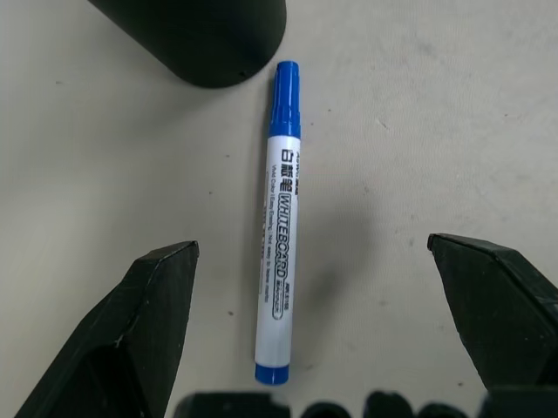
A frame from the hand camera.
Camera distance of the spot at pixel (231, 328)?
~0.142 m
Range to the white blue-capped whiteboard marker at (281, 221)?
~0.131 m
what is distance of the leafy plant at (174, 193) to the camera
Leafy plant not found
